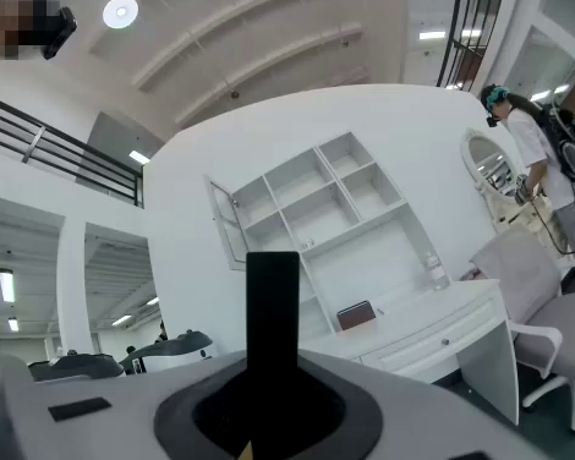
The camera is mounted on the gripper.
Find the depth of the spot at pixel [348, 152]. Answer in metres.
It's about 1.402 metres away.
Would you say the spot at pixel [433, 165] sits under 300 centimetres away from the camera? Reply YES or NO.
YES
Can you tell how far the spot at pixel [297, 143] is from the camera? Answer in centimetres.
Estimated at 157.4 centimetres.
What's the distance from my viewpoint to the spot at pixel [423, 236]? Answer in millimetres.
Roughly 955 millimetres.
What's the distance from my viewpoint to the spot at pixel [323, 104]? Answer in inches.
65.2 inches, roughly.
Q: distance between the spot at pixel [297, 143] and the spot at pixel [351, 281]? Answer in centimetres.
Just about 121.2 centimetres.
